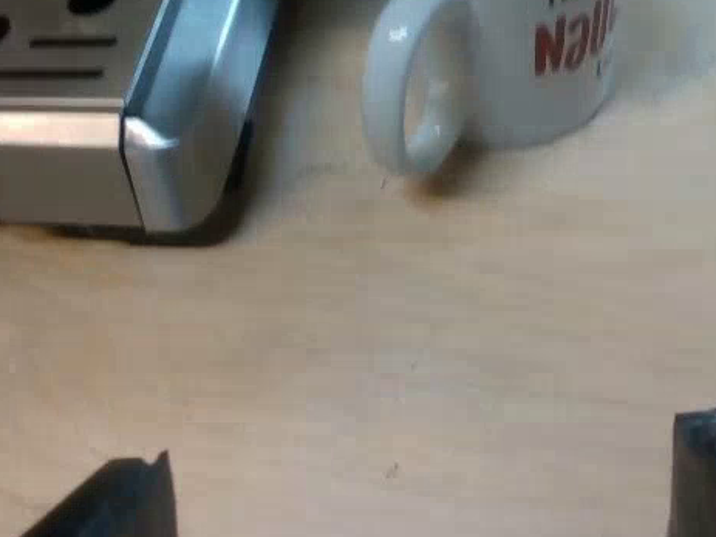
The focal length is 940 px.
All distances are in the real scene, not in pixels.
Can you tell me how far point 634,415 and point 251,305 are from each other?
5.41 inches

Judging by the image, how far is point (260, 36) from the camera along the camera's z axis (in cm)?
37.6

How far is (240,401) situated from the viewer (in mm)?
318

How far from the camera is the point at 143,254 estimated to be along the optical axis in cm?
36.1

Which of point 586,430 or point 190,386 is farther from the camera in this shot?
point 190,386

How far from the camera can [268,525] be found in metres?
0.29

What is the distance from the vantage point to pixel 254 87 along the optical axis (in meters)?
0.37

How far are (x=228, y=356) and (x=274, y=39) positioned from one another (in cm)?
15.9

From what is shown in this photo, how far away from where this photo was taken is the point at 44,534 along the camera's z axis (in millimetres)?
88

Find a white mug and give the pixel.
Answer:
[520, 28]

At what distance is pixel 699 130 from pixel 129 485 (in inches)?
12.06

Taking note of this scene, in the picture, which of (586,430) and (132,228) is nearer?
(586,430)

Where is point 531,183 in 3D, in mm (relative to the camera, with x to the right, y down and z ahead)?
(65, -32, 353)

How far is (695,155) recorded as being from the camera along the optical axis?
0.35 metres

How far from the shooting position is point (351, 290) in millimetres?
337

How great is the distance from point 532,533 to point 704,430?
0.603 ft

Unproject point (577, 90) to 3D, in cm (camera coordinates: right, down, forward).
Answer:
(8.0, -6.5, 34.4)

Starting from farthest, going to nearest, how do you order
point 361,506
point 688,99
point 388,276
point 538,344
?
point 688,99 → point 388,276 → point 538,344 → point 361,506
